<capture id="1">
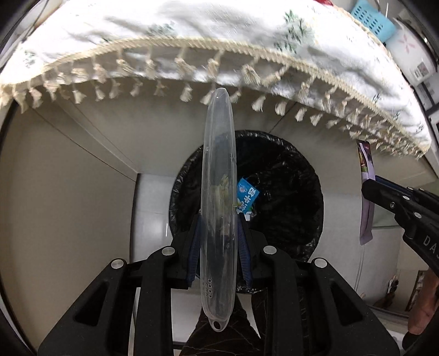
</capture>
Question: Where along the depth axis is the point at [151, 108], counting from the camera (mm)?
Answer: 246 millimeters.

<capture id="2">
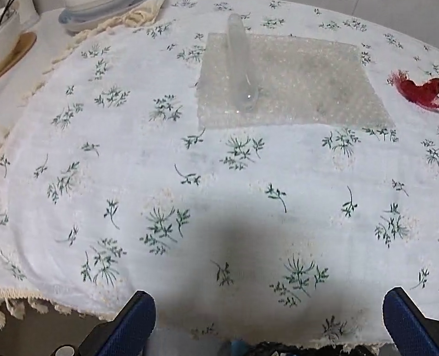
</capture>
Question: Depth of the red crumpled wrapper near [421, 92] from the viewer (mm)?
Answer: 315 millimeters.

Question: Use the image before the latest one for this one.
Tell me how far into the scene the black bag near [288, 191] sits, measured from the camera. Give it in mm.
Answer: 357 millimeters.

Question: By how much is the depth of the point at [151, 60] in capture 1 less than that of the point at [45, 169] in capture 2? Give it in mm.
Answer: 148 millimeters.

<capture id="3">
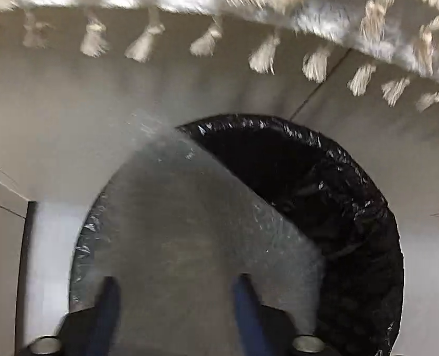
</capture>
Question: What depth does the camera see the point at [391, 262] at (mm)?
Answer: 260 millimeters.

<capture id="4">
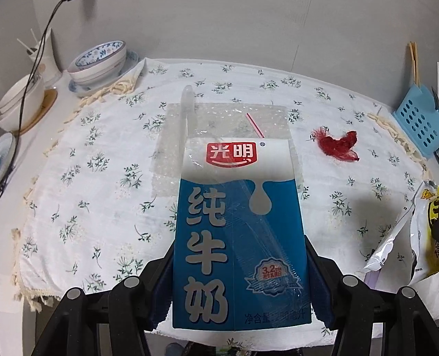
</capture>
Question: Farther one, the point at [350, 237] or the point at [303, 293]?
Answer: The point at [350, 237].

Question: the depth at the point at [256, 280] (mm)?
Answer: 83 millimeters.

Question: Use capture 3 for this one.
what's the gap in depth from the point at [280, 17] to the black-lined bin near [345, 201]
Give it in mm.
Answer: 157 millimeters.

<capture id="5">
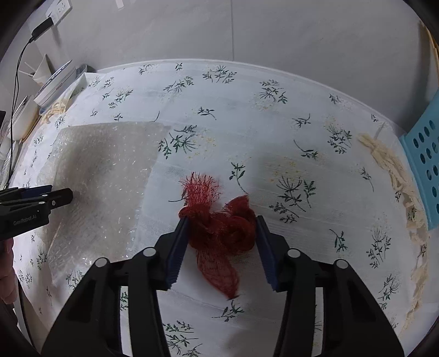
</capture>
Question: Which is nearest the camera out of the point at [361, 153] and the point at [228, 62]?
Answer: The point at [361, 153].

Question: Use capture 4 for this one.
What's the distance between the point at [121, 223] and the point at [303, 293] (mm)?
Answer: 252 millimeters.

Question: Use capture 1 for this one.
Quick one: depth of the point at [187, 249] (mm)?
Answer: 81 millimeters.

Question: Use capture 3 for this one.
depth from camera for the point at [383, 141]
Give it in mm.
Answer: 305 millimeters.

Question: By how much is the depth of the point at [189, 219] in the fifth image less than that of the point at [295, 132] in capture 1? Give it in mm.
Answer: 180 millimeters.

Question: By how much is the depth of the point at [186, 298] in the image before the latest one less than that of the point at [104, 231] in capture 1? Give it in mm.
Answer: 386 millimeters.

